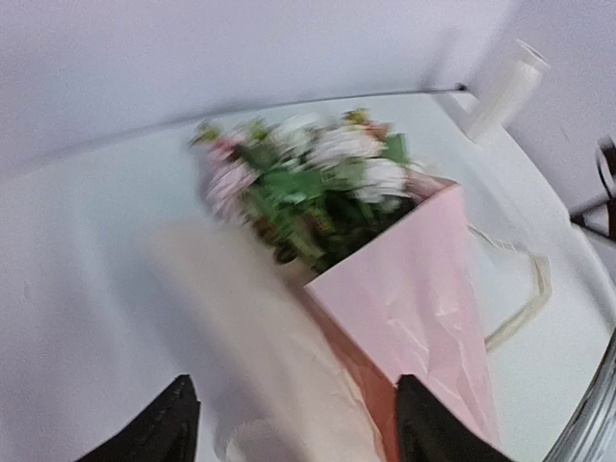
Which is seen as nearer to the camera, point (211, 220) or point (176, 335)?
point (176, 335)

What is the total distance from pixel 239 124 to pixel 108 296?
349 mm

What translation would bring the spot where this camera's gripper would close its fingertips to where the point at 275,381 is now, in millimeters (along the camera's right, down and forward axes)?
(-24, 111, 223)

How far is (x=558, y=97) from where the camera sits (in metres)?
0.56

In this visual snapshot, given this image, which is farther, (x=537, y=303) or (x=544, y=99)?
(x=544, y=99)

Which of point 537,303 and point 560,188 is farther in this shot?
point 560,188

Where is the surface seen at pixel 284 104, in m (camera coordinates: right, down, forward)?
(-0.027, -0.229, 0.593)

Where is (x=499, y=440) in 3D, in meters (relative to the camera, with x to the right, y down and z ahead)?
(0.257, 0.276, 0.303)

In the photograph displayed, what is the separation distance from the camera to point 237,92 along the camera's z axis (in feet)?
1.66

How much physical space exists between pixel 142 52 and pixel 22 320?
14.50 inches

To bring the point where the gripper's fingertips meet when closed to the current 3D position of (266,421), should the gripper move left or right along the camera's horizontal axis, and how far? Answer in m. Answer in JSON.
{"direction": "left", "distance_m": 0.032}

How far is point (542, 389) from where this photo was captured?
35.0cm

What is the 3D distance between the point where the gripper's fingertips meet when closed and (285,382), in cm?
25.1

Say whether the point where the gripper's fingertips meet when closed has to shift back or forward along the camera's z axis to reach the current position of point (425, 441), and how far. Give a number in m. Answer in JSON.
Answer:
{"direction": "back", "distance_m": 0.026}

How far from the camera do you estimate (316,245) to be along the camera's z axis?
0.39 meters

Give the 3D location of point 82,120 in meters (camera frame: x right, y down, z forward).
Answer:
(-0.294, -0.142, 0.364)

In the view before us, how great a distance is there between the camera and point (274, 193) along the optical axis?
0.38 meters

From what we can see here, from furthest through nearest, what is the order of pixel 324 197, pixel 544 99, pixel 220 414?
pixel 544 99 → pixel 324 197 → pixel 220 414

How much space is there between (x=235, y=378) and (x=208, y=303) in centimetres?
9.0

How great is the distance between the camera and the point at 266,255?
40.1 centimetres

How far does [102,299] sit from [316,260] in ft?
0.86

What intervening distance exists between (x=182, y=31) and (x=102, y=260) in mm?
312

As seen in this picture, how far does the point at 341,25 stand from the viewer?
1.672 feet

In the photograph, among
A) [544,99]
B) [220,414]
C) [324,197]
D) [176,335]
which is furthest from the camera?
[544,99]

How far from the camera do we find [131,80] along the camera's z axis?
37.1 cm

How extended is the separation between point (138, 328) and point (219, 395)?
11.5cm

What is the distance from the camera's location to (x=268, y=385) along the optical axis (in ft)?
1.02
